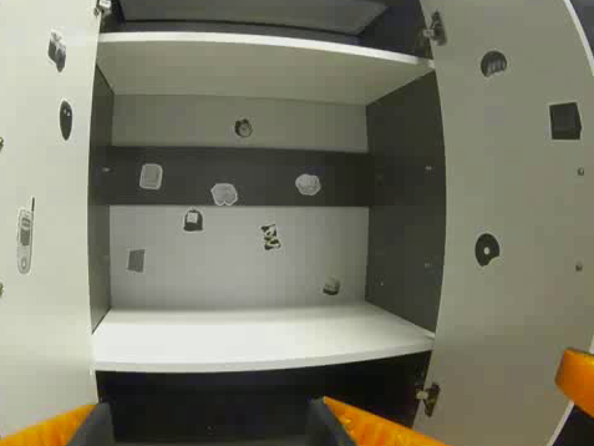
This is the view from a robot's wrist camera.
between the point at (56, 25) and the point at (356, 121) which is further from camera the point at (356, 121)
For the log: distance between the point at (56, 25) and the point at (492, 221)? around 49.8 centimetres
what is distance of the point at (47, 0) to the camera around 22.0 centimetres
